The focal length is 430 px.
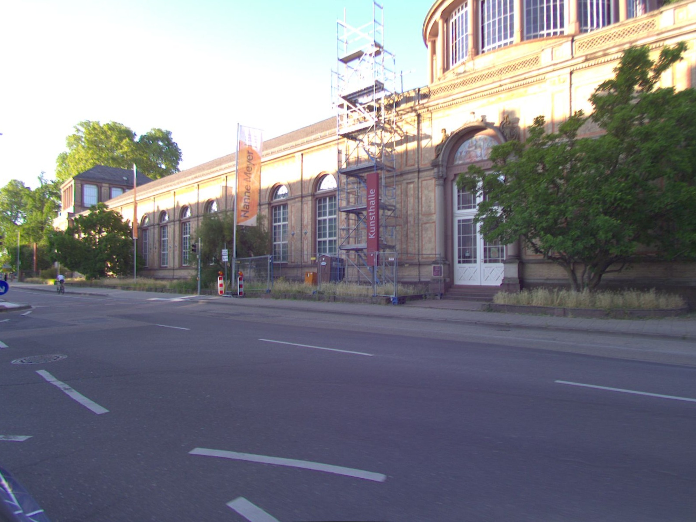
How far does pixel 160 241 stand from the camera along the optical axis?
46.1 metres

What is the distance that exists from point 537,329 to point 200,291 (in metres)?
21.8

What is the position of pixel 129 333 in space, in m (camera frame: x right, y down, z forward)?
(-5.61, 1.82, 11.10)

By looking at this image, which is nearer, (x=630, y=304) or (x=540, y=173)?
(x=630, y=304)

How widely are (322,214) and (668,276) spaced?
1912 cm

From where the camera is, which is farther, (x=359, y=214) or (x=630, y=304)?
(x=359, y=214)

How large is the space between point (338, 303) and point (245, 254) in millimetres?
9929

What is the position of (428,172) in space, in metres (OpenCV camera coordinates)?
(4.05, -4.35, 22.02)

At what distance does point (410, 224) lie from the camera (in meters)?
22.7

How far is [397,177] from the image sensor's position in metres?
23.2

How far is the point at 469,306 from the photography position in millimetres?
17630

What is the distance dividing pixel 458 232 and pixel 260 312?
33.8 feet

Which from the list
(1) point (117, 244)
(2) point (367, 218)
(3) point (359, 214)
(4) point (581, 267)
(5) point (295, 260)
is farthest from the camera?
(1) point (117, 244)

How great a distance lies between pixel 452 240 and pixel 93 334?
15.7 m

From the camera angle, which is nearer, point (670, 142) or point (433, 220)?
point (670, 142)

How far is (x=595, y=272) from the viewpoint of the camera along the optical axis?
14.0m

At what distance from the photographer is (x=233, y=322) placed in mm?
14508

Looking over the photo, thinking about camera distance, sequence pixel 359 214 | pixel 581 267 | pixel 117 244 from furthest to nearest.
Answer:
pixel 117 244, pixel 359 214, pixel 581 267

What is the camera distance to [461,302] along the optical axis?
19744 millimetres

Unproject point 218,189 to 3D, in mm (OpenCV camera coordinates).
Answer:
(-11273, -6023, 37527)

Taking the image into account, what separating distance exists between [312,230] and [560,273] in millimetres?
16020

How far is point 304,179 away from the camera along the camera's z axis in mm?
29642

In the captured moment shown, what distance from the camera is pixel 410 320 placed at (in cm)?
1462
